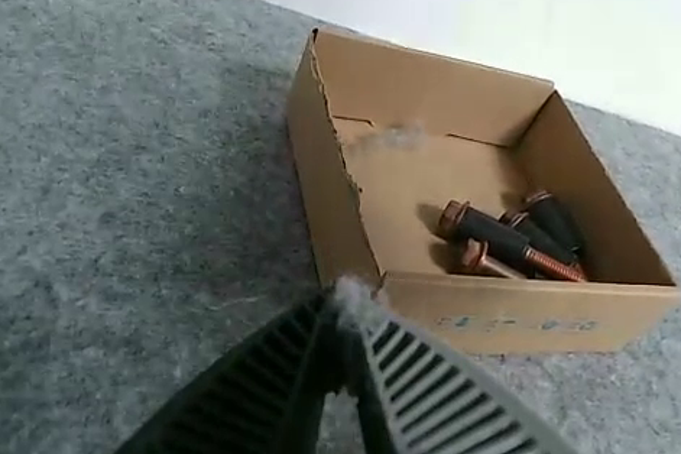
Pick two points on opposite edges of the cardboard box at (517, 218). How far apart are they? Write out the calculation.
Real size: about 17.0 cm
Edge pixels: (296, 166), (655, 251)
Size in pixels = sqrt((655 - 296)^2 + (251 - 166)^2) = 369 px
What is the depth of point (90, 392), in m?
0.20
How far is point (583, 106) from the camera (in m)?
0.49
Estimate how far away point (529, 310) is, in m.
0.26
